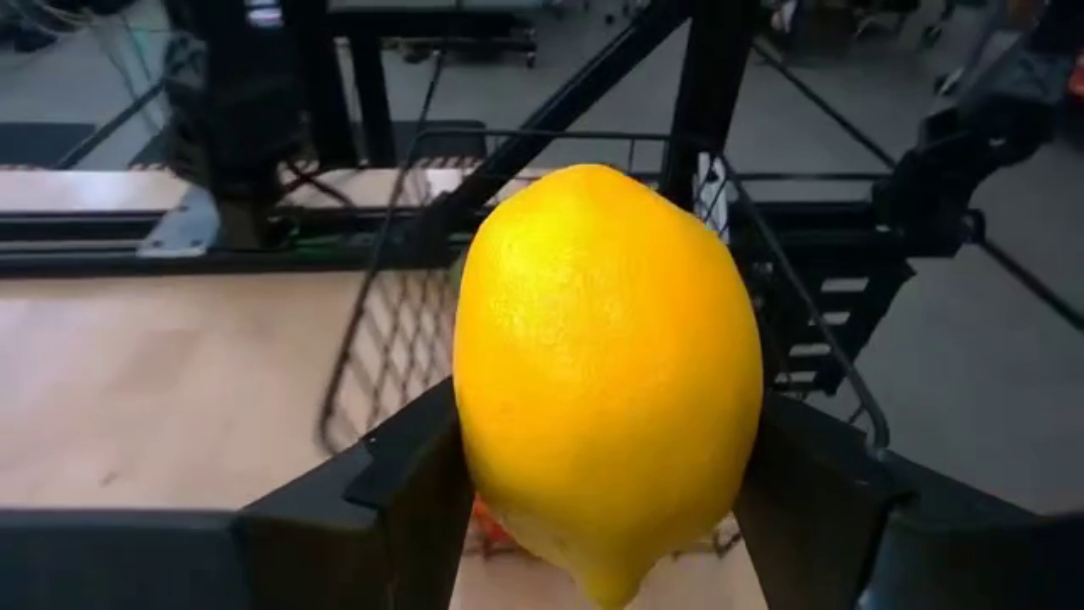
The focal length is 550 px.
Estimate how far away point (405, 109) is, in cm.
256.7
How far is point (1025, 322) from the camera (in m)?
1.707
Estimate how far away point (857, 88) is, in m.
3.060
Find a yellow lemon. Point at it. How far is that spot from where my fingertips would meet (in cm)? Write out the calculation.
Where the fingertips would meet: at (597, 407), depth ≈ 11.0 cm
Yellow lemon: at (605, 377), depth ≈ 7.0 cm
Forward = object depth - fingertip depth = 7.0 - 11.0 = -4.0 cm
Right of the fingertips ≈ -0.3 cm
Down from the fingertips ≈ -1.1 cm
Total distance = √(forward² + right² + down²) = √((-4.0)² + (-0.3)² + (-1.1)²) = 4.2 cm
